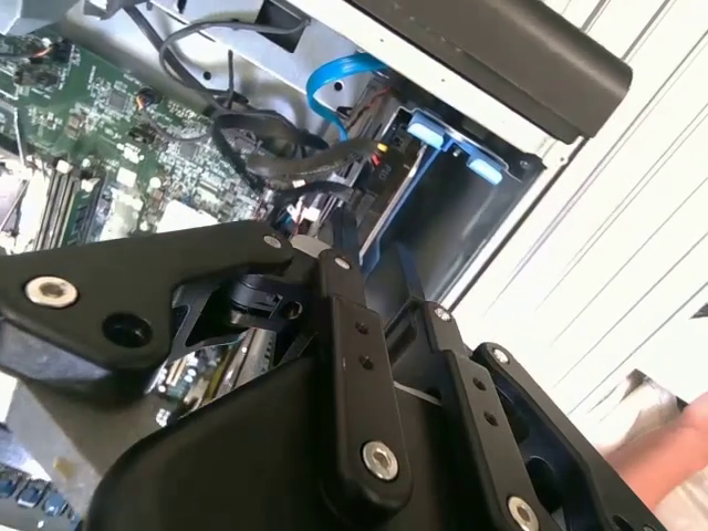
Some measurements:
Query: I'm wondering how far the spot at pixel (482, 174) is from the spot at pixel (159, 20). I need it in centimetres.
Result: 25.6cm.
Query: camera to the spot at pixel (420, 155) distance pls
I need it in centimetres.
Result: 20.9cm.
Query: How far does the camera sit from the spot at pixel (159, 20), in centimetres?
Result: 30.3cm.
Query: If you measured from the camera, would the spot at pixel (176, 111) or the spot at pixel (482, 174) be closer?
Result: The spot at pixel (482, 174).
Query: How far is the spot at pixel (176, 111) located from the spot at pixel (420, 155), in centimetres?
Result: 21.0cm.
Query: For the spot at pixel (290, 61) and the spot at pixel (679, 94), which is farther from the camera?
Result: The spot at pixel (679, 94).
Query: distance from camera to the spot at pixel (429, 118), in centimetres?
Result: 19.3cm.
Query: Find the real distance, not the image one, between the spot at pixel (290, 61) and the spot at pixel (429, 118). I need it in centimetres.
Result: 9.1cm.
